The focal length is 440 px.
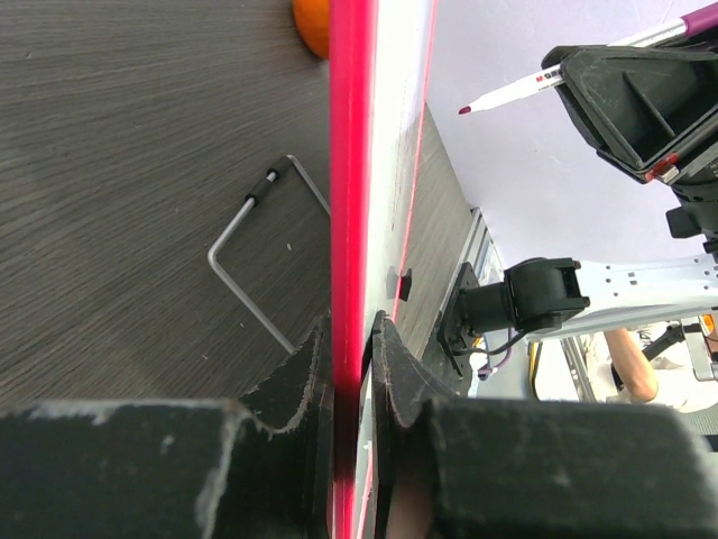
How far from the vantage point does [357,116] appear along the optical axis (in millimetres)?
63

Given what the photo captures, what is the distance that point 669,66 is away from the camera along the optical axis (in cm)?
23.7

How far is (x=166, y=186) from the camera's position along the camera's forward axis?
0.818 ft

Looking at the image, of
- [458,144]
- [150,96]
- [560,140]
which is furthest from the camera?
[458,144]

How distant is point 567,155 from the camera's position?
0.74 metres

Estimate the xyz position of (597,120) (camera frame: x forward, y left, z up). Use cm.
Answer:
(24.9, -13.5, 8.6)

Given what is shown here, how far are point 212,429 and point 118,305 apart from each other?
20.5 centimetres

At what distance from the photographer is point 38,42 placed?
8.18 inches

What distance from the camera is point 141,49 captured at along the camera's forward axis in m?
0.26

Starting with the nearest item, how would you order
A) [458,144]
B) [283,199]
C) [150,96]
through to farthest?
1. [150,96]
2. [283,199]
3. [458,144]

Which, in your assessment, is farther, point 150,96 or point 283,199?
point 283,199

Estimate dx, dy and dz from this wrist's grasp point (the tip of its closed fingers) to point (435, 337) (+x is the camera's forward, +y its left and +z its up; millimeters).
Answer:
(370, -92, -59)

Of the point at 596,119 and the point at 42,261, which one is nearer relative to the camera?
the point at 42,261

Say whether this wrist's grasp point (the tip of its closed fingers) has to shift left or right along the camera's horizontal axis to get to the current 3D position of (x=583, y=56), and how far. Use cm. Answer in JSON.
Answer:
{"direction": "right", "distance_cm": 12.0}

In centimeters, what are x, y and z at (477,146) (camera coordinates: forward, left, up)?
(77.9, -20.8, 22.2)

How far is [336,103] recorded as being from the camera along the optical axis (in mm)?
63

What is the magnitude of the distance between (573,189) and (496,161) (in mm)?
141

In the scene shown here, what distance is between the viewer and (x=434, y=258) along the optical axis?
58.7 cm

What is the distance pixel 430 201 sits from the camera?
627 millimetres

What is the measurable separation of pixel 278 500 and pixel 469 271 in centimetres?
64.8

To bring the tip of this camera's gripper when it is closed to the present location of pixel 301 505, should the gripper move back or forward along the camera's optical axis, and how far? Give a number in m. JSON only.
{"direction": "back", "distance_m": 0.091}

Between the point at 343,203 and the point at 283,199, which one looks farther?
the point at 283,199

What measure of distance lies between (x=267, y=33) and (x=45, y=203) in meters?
0.26

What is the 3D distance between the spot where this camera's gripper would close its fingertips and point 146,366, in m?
0.12

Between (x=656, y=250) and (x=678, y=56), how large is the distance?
2.106 ft

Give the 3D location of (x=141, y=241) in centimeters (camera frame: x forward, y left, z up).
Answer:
(22.8, 11.4, 1.6)
